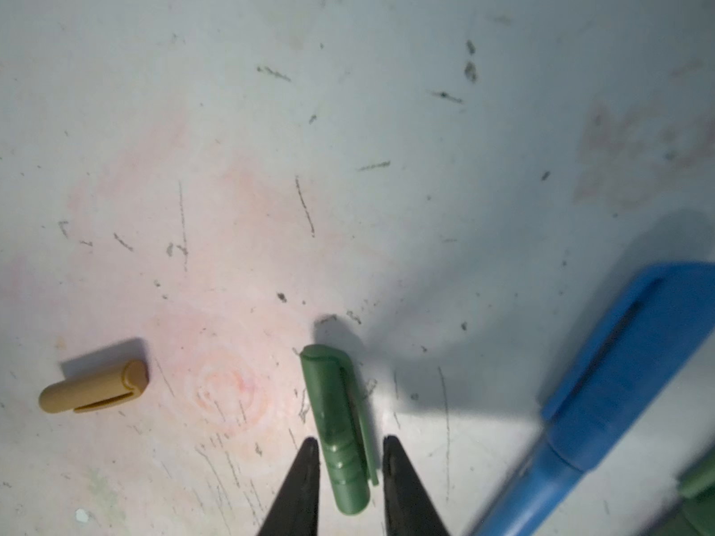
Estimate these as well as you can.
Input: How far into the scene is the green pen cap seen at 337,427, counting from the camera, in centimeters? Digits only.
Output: 9.9
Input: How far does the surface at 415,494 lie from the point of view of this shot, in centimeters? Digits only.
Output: 6.8
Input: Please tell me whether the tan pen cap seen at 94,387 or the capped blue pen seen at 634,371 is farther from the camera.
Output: tan pen cap
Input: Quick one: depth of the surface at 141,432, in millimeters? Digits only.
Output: 137
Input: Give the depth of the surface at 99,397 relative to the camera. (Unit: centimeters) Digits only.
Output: 12.3
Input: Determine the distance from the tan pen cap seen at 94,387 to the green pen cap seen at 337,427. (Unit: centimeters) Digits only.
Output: 10.9
